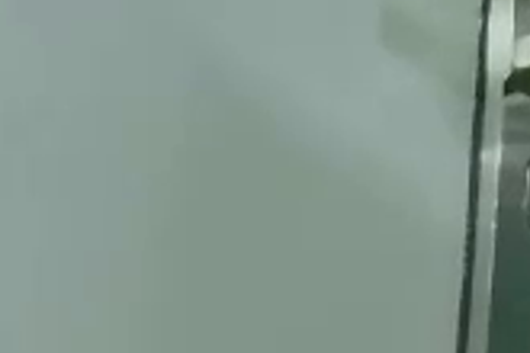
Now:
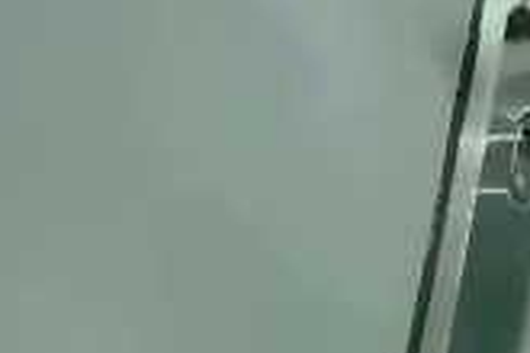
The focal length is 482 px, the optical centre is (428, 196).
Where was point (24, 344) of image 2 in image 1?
out of view
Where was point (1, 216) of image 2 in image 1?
[169, 286]
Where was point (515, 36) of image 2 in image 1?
[514, 91]
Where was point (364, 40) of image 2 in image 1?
[392, 124]
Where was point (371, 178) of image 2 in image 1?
[413, 225]
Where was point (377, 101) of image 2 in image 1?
[409, 167]
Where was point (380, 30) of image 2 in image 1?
[404, 114]
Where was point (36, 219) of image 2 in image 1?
[191, 285]
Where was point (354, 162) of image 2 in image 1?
[398, 215]
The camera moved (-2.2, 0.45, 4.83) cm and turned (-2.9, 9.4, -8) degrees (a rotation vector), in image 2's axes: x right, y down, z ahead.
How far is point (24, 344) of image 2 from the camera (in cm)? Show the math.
Same point in image 1: out of view, so can't triangulate
Depth by eye ≈ 7.8 cm
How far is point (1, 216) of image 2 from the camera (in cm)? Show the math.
Same point in image 1: (169, 286)
Lens distortion: too large to triangulate
Depth by eye ≈ 7.5 cm
